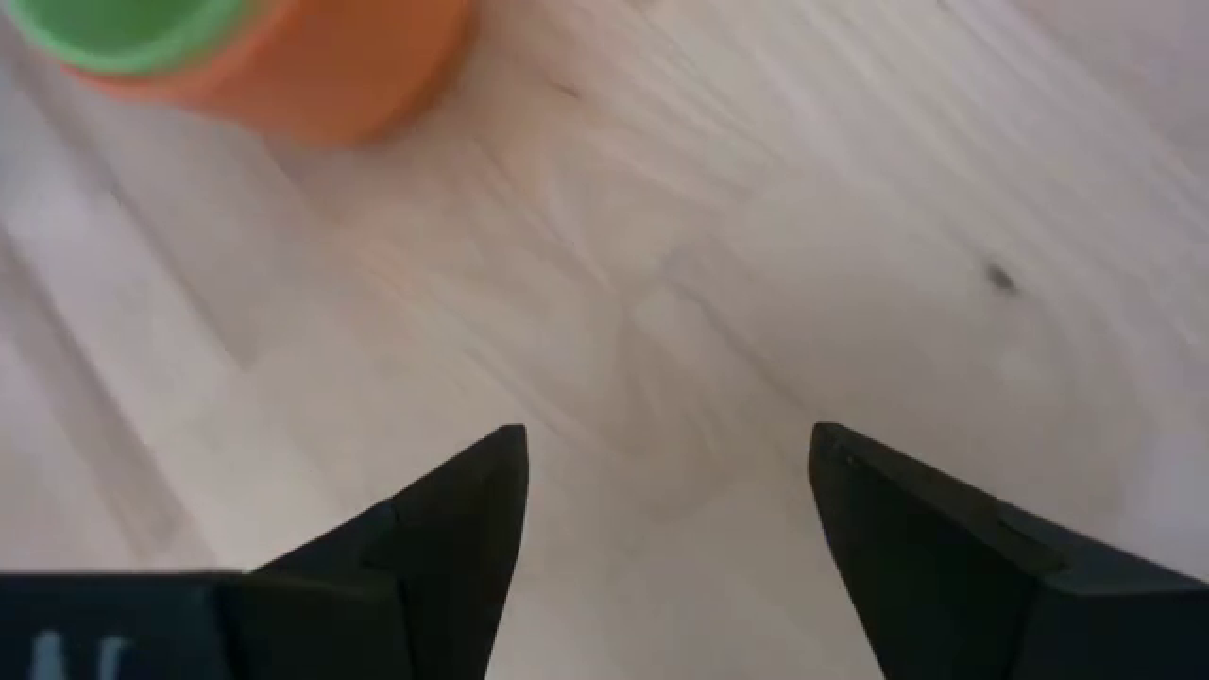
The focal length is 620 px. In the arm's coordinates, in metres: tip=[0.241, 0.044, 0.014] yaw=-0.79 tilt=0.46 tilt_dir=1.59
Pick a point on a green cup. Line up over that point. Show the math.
Green cup: pixel (110, 36)
Going straight down, the gripper lands at: (690, 428)
Offset right in the image ≈ -0.092 m
Offset up in the image ≈ 0.072 m
Image right, in the arm's axes = (cos(yaw), sin(yaw)) = (cos(-0.79), sin(-0.79)) = (0.704, -0.710)
Image up, in the arm's axes = (-sin(yaw), cos(yaw)) = (0.710, 0.704)
Move = offset right * image right + offset up * image up = -0.092 * (0.704, -0.710) + 0.072 * (0.710, 0.704) = (-0.014, 0.116) m
New position = tip + move = (0.241, 0.044) + (-0.014, 0.116) = (0.227, 0.160) m
Distance to move = sqrt((-0.014)^2 + 0.116^2) = 0.117 m
Lined up to begin with (within 0.02 m)? 0.117 >= 0.02, so no
